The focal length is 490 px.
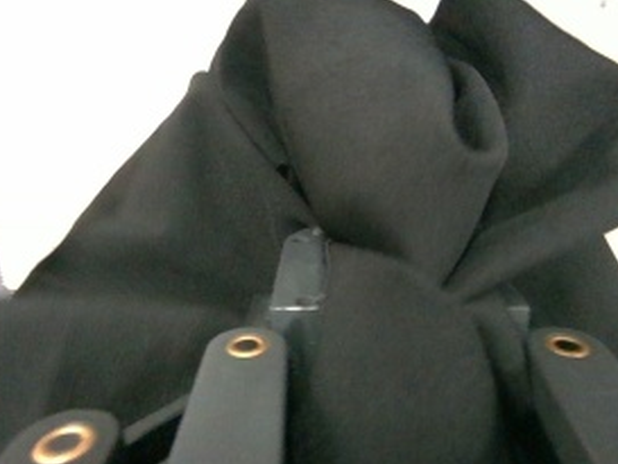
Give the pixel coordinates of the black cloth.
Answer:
(367, 132)

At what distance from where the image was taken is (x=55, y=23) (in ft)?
0.81

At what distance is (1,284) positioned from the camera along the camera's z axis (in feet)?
0.59

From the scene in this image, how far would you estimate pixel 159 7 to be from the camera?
0.26 m

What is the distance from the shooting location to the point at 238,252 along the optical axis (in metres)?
0.12

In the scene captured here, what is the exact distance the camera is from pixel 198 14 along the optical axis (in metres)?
0.26

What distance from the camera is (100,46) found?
0.24m

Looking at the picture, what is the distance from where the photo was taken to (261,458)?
0.173ft
